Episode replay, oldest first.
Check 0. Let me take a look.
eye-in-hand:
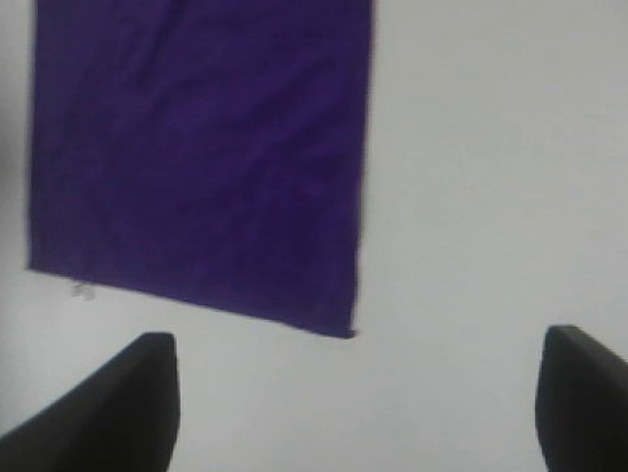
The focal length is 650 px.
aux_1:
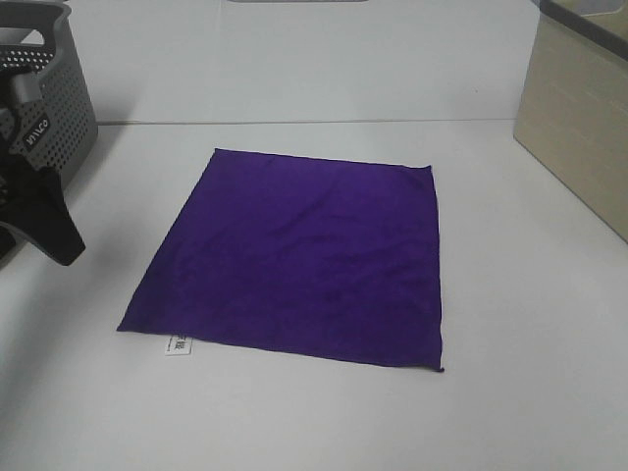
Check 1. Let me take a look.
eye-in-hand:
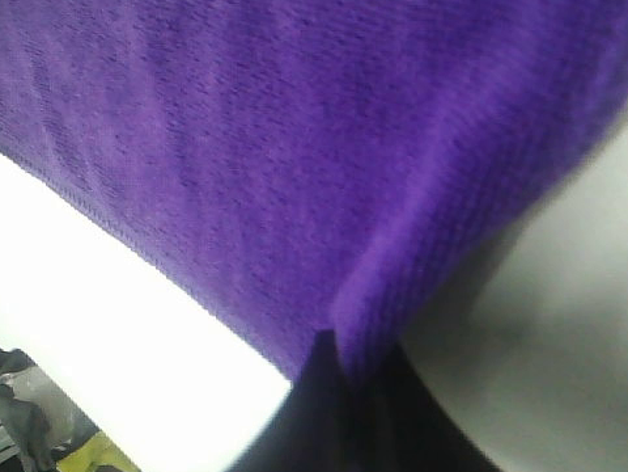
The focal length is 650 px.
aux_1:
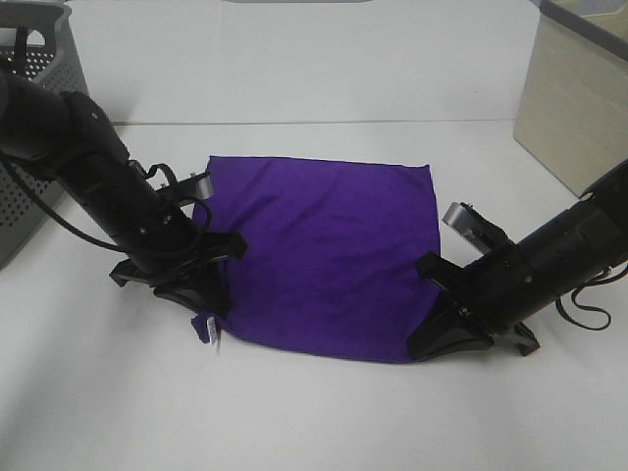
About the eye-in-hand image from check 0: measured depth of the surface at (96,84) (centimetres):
46.8
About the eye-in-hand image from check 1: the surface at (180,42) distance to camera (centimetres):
14.7
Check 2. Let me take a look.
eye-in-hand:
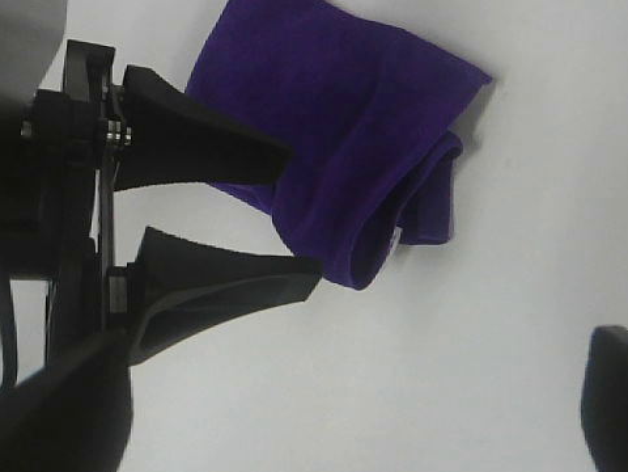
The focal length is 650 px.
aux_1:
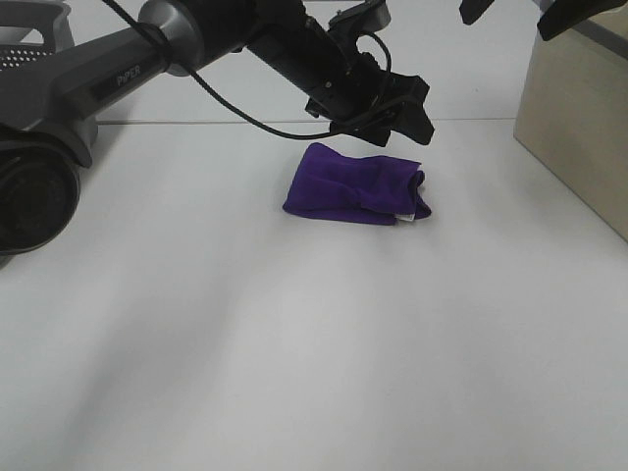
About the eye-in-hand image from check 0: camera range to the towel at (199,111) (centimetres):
42.8
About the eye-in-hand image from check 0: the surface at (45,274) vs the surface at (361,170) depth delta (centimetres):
13.9
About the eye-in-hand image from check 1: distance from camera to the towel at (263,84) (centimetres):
13.2
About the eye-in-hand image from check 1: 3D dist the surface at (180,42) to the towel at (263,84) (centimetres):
2.8
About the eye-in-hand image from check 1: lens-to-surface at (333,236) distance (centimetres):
12.8
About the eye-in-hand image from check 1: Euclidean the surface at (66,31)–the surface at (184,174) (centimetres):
5.7
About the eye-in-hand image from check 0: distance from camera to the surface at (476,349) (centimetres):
35.0
